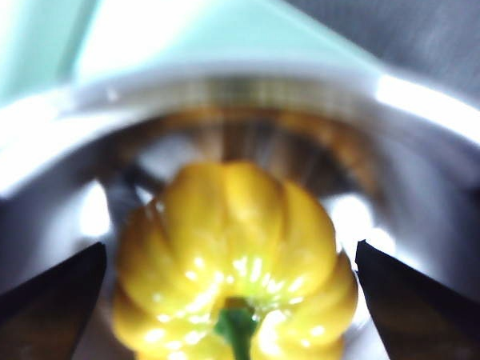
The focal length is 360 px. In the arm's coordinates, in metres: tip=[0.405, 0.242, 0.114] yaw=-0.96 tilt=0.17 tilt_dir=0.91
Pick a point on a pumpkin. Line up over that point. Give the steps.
Pumpkin: pixel (236, 256)
Where the gripper would land: (233, 253)
Error right in the image: about 0.001 m
Error up in the image: about 0.012 m
Image right, in the arm's axes = (cos(yaw), sin(yaw)) = (cos(-0.96), sin(-0.96)) = (0.574, -0.819)
Image up, in the arm's axes = (-sin(yaw), cos(yaw)) = (0.819, 0.574)
Move = error right * image right + error up * image up = 0.001 * (0.574, -0.819) + 0.012 * (0.819, 0.574) = (0.010, 0.006) m
Goal = tip + move = (0.405, 0.242) + (0.010, 0.006) = (0.415, 0.248) m
Length of the move = sqrt(0.010^2 + 0.006^2) = 0.012 m
Lined up before moving (within 0.02 m)? 0.012 < 0.02, so yes
